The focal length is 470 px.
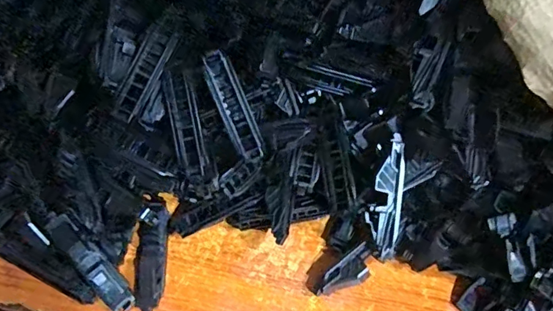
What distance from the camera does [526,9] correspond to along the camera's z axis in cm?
23.8

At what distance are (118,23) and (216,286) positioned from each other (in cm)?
19.1

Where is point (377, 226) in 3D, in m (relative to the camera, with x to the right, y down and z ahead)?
(0.066, 0.046, 0.306)

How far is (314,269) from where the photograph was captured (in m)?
0.338

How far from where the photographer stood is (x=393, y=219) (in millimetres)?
304

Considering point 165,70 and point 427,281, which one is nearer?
point 165,70

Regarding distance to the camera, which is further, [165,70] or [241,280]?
[241,280]

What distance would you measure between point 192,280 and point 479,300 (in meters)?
0.200

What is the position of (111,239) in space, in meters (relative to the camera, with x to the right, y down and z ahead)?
(-0.113, 0.057, 0.324)

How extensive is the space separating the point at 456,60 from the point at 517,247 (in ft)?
0.418

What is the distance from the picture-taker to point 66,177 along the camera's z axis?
32.8 centimetres

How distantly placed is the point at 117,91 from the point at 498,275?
27.5 centimetres

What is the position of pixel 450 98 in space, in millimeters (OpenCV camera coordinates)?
(112, -37, 303)

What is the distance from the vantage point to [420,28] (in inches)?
11.34

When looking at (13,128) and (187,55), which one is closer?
(187,55)

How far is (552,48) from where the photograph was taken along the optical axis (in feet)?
0.764

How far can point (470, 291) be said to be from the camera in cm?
32.6

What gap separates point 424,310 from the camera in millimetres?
325

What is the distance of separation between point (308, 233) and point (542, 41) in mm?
194

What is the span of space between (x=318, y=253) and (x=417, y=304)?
0.076m

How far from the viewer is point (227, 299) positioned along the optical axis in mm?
329
